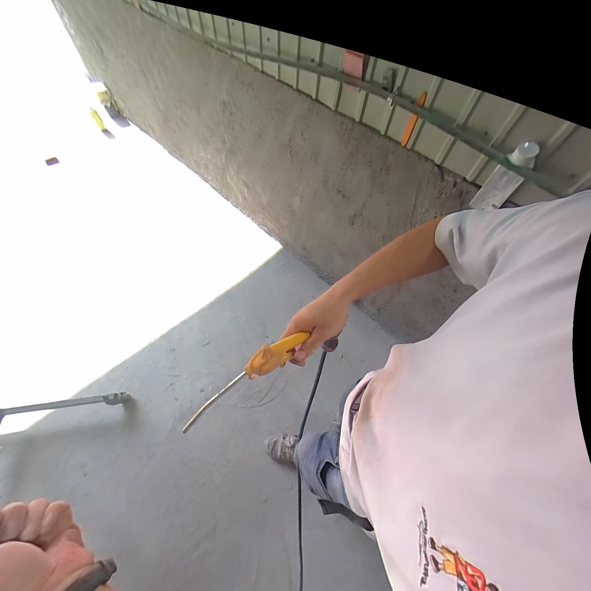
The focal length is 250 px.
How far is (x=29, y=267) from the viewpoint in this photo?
1.854 m

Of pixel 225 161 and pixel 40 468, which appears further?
pixel 225 161

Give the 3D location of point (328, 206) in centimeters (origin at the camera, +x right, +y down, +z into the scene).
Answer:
(17.7, -48.4, 136.3)

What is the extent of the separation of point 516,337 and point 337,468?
1.590 feet

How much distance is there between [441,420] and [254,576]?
4.152 feet

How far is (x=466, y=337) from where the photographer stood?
24.9cm

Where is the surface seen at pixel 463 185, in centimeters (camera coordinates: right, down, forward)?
(56.7, -37.1, 84.8)

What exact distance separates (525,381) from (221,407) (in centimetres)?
136.4

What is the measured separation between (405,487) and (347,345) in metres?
1.312

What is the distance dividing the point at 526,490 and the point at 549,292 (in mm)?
148

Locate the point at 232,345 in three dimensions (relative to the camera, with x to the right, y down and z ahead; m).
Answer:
(-0.384, 0.302, 1.529)

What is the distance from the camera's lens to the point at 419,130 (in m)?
0.887

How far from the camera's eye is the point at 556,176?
2.134ft

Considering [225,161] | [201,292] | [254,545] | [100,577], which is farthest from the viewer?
[201,292]

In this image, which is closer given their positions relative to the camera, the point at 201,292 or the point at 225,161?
the point at 225,161

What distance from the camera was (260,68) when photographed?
100.6cm

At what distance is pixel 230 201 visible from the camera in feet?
6.767

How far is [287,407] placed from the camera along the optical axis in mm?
1347

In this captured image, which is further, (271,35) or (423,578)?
(271,35)

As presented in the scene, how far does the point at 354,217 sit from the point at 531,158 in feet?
2.319

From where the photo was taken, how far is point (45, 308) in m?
1.881

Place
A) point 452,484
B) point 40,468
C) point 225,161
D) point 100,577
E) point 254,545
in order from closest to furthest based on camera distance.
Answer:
point 452,484, point 100,577, point 254,545, point 40,468, point 225,161

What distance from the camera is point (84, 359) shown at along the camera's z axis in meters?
1.949
